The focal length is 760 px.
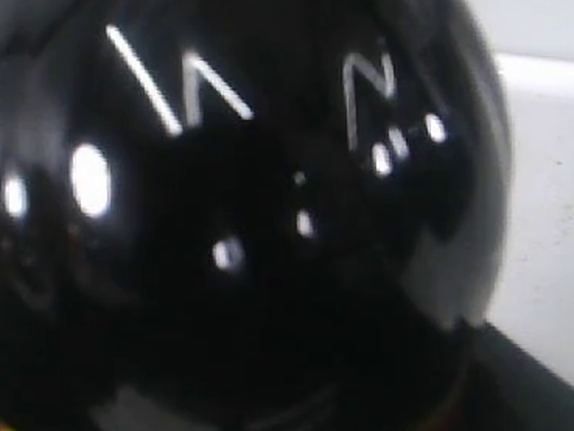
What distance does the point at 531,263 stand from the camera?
0.292 m

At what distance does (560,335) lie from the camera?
0.266 meters

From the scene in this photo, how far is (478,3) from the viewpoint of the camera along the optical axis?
459 mm

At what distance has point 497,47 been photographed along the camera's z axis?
418 millimetres

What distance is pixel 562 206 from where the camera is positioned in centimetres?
31.4
